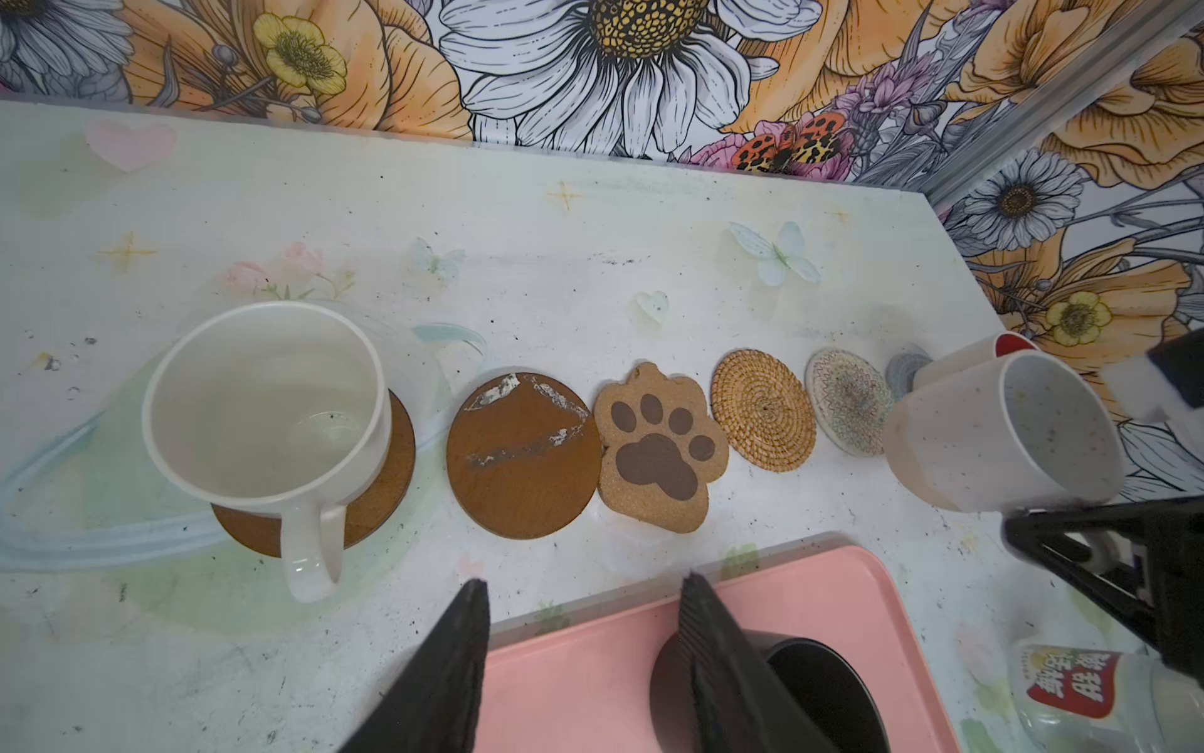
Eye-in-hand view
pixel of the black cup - (828, 691)
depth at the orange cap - Not in view.
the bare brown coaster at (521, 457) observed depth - 29.3 cm.
